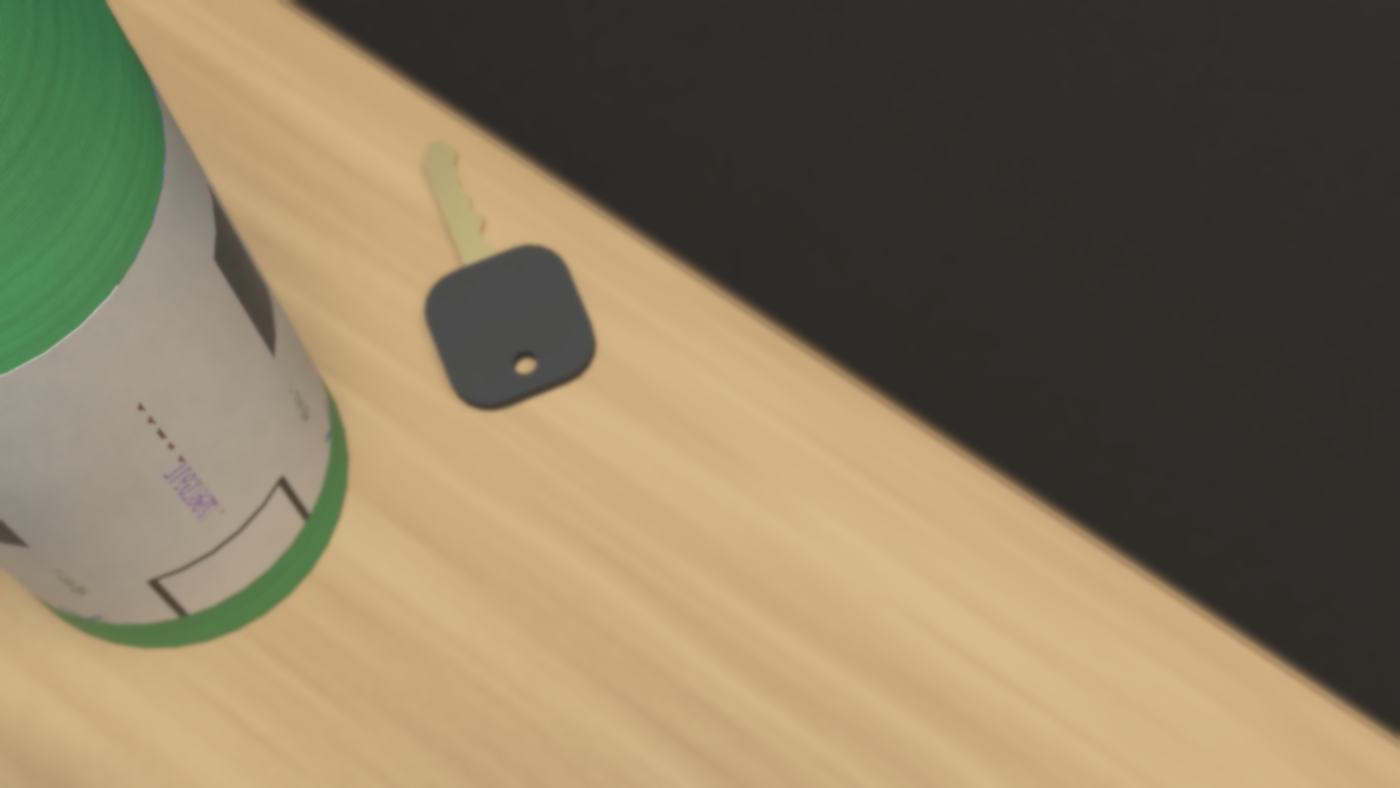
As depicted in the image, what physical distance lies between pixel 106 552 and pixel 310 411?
0.04 metres

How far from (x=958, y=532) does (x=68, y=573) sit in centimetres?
13.9

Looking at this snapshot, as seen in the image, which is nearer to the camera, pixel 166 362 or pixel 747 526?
pixel 166 362

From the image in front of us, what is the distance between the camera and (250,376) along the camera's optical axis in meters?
0.34

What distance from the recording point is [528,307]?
1.340 ft

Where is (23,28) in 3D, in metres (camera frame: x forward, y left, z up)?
(0.269, 0.075, 0.040)

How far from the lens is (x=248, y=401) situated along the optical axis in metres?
0.34

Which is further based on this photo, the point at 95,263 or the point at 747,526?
the point at 747,526

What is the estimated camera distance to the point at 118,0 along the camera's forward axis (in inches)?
17.34

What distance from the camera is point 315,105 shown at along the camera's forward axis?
0.43 m

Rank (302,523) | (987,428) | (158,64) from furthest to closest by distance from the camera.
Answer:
1. (987,428)
2. (158,64)
3. (302,523)

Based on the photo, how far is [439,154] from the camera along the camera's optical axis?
421 mm

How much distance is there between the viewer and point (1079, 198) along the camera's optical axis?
0.73 meters

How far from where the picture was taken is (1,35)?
0.27 m

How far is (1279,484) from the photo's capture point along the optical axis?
0.81m

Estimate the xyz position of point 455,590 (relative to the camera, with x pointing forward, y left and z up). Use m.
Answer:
(0.395, 0.040, -0.032)

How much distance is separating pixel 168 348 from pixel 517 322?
0.10 metres

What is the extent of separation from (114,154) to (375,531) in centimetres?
12.9

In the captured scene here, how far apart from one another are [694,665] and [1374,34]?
0.869ft

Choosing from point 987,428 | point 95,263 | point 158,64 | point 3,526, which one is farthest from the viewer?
point 987,428

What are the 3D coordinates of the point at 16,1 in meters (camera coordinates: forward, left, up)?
(0.269, 0.076, 0.043)

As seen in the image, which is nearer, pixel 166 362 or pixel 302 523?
pixel 166 362

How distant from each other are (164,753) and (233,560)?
39mm
